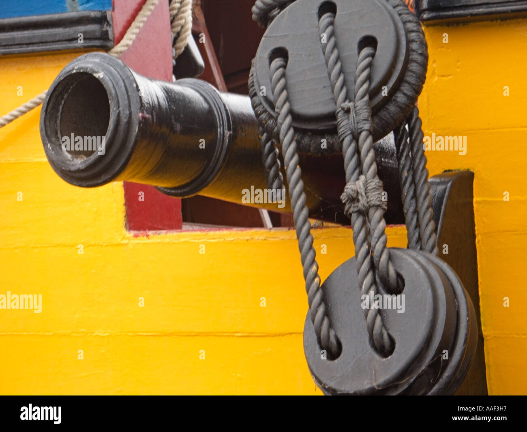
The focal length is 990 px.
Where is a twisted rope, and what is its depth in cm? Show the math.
Position in the image: (358, 184)
Opposite edges: (329, 12), (384, 353)
Size in the image = √((384 − 329)² + (353 − 12)²) = 345 px
True size ≈ 48.9 cm
Distance = focal length × true size ÷ size in the image = 990 × 48.9 ÷ 345 = 140.3 cm
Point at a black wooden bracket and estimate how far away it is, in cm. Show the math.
Position in the image: (460, 253)
Opposite edges: (449, 172), (480, 394)
Size in the image = √((480 − 449)² + (394 − 172)²) = 224 px
True size ≈ 41.1 cm
Distance = focal length × true size ÷ size in the image = 990 × 41.1 ÷ 224 = 181.6 cm
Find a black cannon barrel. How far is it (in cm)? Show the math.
Position in the image: (177, 140)
Opposite edges: (42, 105), (398, 195)
Size in the image = √((398 − 42)² + (195 − 105)²) = 367 px
True size ≈ 56.1 cm
Distance = focal length × true size ÷ size in the image = 990 × 56.1 ÷ 367 = 151.3 cm
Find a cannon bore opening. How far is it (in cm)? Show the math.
Position in the image: (83, 116)
Opposite edges: (82, 159), (83, 73)
Size in the image = √((83 − 82)² + (159 − 73)²) = 86 px
True size ≈ 13.1 cm
Distance = focal length × true size ÷ size in the image = 990 × 13.1 ÷ 86 = 150.8 cm
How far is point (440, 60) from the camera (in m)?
2.146
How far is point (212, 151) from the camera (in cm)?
161.0
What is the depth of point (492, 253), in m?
2.069
